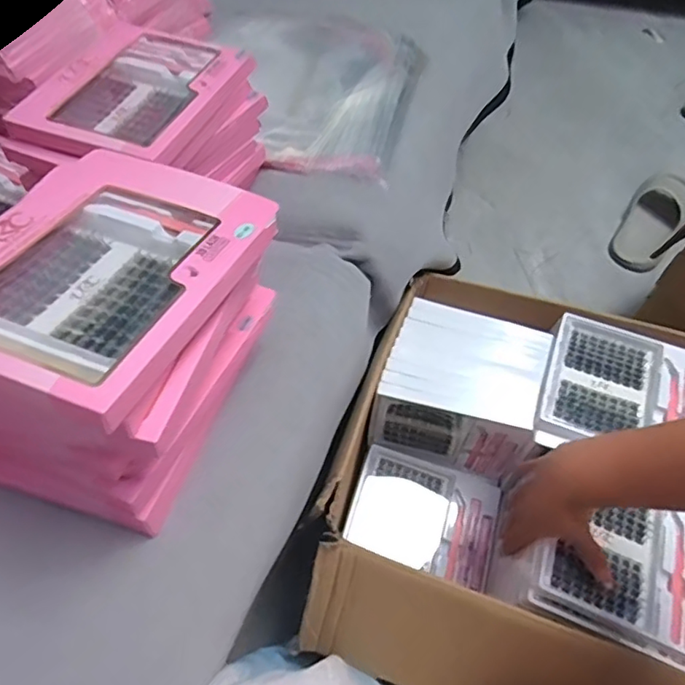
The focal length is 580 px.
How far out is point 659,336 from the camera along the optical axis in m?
0.684

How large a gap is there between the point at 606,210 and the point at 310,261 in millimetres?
949

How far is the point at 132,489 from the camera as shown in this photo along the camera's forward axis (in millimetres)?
379

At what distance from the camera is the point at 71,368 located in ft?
0.974

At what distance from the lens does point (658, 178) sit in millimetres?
1339

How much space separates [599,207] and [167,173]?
3.718 feet

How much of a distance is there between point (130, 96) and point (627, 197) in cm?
116.4

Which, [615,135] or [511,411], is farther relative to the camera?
[615,135]

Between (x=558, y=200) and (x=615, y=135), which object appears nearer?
(x=558, y=200)

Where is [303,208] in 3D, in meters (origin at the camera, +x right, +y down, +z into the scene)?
(-0.044, -0.151, 0.649)

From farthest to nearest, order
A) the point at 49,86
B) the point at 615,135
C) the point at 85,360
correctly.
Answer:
the point at 615,135
the point at 49,86
the point at 85,360

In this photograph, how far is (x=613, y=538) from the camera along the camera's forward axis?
573mm

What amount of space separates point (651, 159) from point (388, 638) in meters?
1.306

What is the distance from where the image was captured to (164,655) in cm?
43.4

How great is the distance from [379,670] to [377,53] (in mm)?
797

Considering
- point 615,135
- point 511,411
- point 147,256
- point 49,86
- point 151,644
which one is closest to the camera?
point 147,256

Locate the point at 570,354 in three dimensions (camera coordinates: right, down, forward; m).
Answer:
(0.271, 0.014, 0.689)

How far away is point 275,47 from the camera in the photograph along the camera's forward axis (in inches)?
34.01

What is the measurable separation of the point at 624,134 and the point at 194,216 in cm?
140.9

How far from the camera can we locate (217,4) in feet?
3.024

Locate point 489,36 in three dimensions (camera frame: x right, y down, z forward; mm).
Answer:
(263, -549, 1032)

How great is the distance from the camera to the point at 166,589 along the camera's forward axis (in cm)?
44.3

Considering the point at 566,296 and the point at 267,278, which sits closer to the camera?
the point at 267,278
